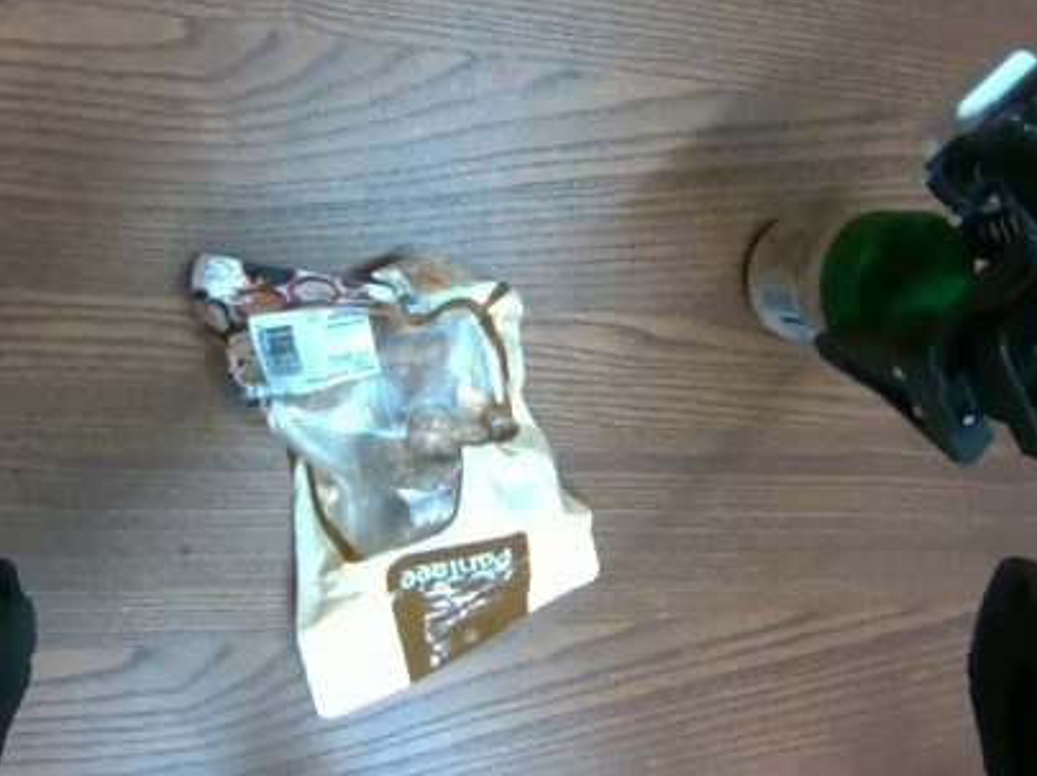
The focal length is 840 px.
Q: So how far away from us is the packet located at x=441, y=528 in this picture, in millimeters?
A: I'd say 369 mm.
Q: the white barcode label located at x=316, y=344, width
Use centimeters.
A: About 4.8 cm across.
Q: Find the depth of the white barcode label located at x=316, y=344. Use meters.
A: I'd say 0.347 m.
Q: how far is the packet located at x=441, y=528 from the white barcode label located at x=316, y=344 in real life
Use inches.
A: It comes to 3.9 in.
